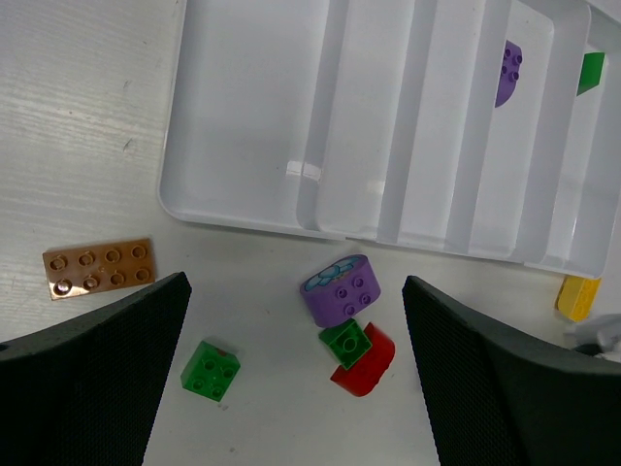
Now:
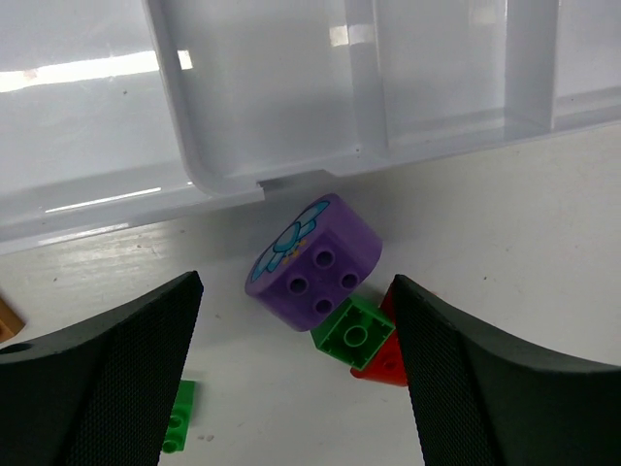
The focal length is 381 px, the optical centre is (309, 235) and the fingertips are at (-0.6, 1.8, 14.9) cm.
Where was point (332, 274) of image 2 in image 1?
[360, 292]
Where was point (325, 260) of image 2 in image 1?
[359, 284]
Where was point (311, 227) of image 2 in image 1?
[350, 267]
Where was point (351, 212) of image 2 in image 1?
[370, 266]
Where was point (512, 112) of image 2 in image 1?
[448, 241]
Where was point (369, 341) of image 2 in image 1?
[356, 350]
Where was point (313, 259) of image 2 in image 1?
[354, 281]
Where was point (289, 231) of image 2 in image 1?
[330, 269]
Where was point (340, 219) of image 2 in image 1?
[367, 266]
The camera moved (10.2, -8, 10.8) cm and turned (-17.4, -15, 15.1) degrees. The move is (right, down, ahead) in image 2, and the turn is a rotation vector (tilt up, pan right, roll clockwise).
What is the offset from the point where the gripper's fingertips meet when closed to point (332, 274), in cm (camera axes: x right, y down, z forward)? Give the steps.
In image 1: (360, 292)
Lens distortion: small
With the camera's turn undone = (360, 292) rotated by (17.4, 15, -15.1) degrees = (467, 145)
Parallax in x = 467 − 332 = 135 px
Pixels from centre = 467 − 309 = 158 px
Depth = (focal length × move right − pixels from centre × move ahead) / parallax = (381 × 10.2 − 158 × 10.8) / 135 = (3886.2 − 1706.4) / 135 = 2179.8 / 135 = 16.1 cm
Right of the camera = (x − centre x) × depth / focal length = (332 − 309) × 16.1 / 381 = 1.0 cm
Down from the camera = (y − centre y) × depth / focal length = (274 − 235) × 16.1 / 381 = 1.6 cm
Offset = (right, down, depth) − fingertips = (1.0, 1.6, 16.1) − (-0.6, 1.8, 14.9) = (1.6, -0.2, 1.2) cm
If I closed now, would that point be between the fingertips? maybe
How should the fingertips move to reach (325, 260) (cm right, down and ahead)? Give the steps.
In image 1: (359, 284)
Lens distortion: small
With the camera's turn undone = (359, 284) rotated by (17.4, 15, -15.1) degrees = (464, 137)
Parallax in x = 464 − 325 = 139 px
Pixels from centre = 464 − 309 = 155 px
Depth = (focal length × move right − pixels from centre × move ahead) / parallax = (381 × 10.2 − 155 × 10.8) / 139 = (3886.2 − 1674) / 139 = 2212.2 / 139 = 15.9 cm
Right of the camera = (x − centre x) × depth / focal length = (325 − 309) × 15.9 / 381 = 0.7 cm
Down from the camera = (y − centre y) × depth / focal length = (260 − 235) × 15.9 / 381 = 1.0 cm
Offset = (right, down, depth) − fingertips = (0.7, 1.0, 15.9) − (-0.6, 1.8, 14.9) = (1.3, -0.8, 1.0) cm
If I closed now, would that point be between the fingertips? maybe
